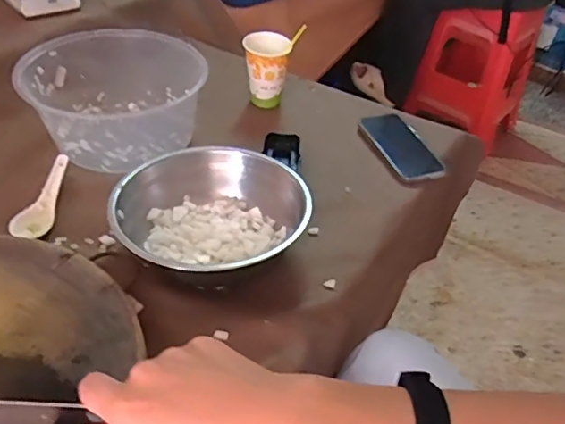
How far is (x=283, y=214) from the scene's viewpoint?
653 mm

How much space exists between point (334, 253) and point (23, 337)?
12.95 inches

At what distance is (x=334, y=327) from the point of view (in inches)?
21.79

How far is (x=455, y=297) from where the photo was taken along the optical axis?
4.898ft

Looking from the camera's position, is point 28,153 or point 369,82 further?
point 369,82

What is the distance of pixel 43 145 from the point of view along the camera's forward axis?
0.740 metres

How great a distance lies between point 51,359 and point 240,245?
22.3 cm

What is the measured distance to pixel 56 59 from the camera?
774 mm

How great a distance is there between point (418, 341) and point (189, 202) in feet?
1.040

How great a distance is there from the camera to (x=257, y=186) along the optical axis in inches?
26.00

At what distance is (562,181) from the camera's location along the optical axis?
1949 mm

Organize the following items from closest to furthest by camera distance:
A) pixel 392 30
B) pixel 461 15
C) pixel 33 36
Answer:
pixel 33 36, pixel 461 15, pixel 392 30

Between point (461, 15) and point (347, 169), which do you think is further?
point (461, 15)

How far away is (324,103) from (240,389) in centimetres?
62.3

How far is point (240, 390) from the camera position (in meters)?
0.315

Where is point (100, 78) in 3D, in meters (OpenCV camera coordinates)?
(-0.267, -0.196, 0.823)

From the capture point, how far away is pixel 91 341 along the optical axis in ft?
1.564

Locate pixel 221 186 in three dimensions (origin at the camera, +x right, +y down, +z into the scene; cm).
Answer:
(-7.4, -3.1, 66.7)

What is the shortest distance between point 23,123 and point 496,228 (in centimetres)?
142.3

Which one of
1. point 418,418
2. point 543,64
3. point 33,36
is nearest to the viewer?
point 418,418

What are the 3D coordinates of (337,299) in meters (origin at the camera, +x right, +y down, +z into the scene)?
(0.060, 0.095, 0.574)

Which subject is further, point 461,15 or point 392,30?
point 392,30

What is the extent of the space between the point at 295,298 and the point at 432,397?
0.824ft
